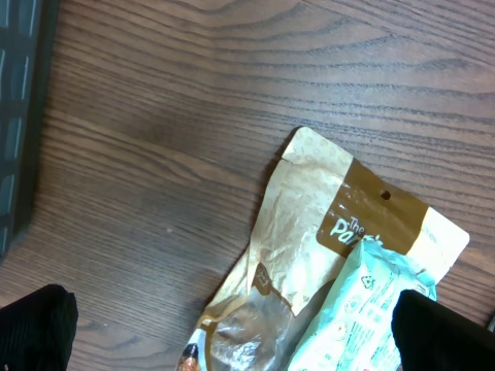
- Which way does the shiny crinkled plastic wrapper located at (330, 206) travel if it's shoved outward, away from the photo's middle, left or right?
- Right.
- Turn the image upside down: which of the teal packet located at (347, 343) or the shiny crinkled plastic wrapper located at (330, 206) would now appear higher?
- The teal packet.
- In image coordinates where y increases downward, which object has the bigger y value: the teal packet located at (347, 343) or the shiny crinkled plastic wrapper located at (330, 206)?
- The teal packet.
